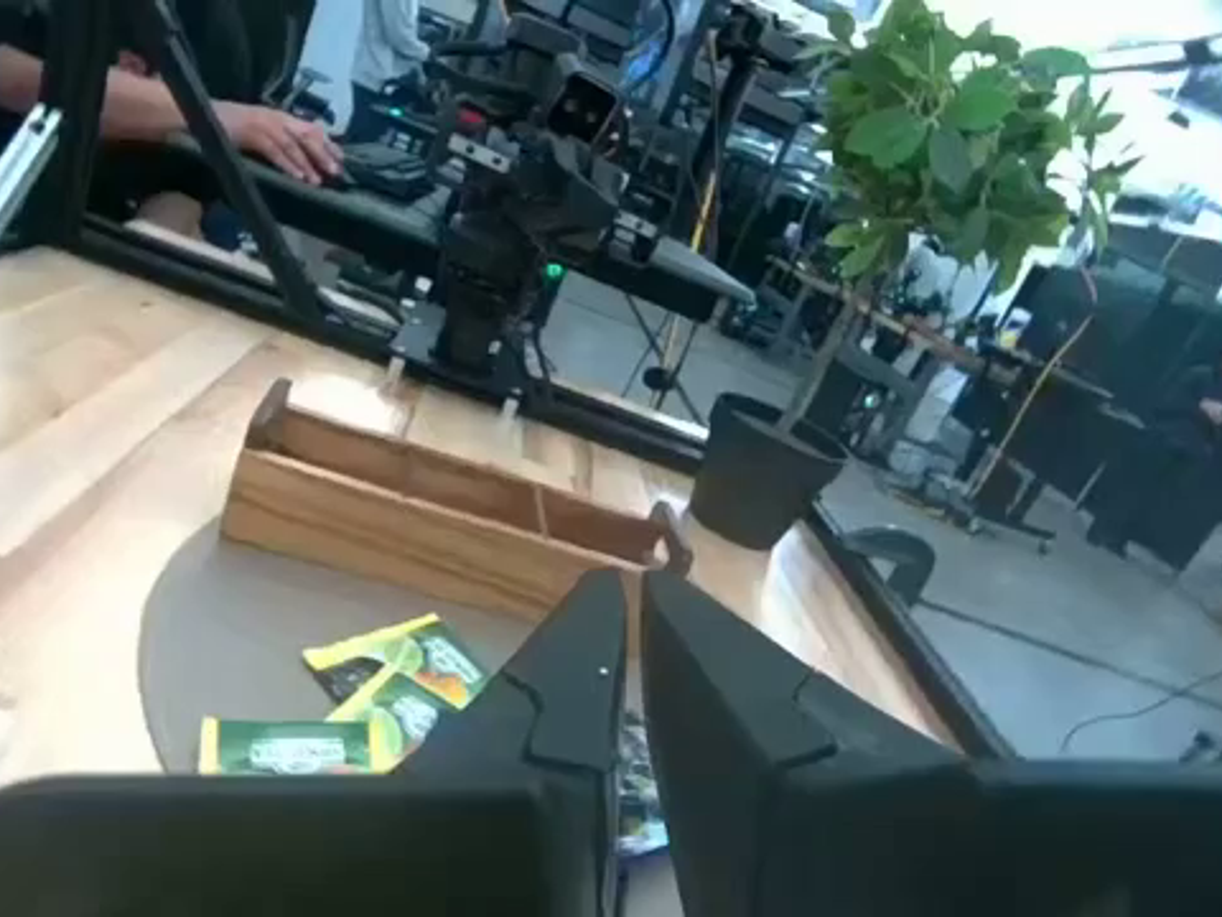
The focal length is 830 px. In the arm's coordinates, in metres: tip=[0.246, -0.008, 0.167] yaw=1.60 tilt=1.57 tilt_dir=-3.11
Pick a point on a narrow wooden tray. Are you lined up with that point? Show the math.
Narrow wooden tray: at (355, 500)
Spot straight below the gripper: below the image
Offset right in the image ≈ -0.063 m
Offset up in the image ≈ 0.285 m
Image right, in the arm's axes = (cos(yaw), sin(yaw)) = (cos(1.60), sin(1.60)) = (-0.029, 1.000)
Image up, in the arm's axes = (-sin(yaw), cos(yaw)) = (-1.000, -0.029)
Move = offset right * image right + offset up * image up = -0.063 * (-0.029, 1.000) + 0.285 * (-1.000, -0.029) = (-0.283, -0.071) m
Goal = tip + move = (0.246, -0.008) + (-0.283, -0.071) = (-0.037, -0.079) m
Distance to move = sqrt((-0.283)^2 + (-0.071)^2) = 0.292 m
Lined up (within 0.02 m)? 0.292 >= 0.02, so no
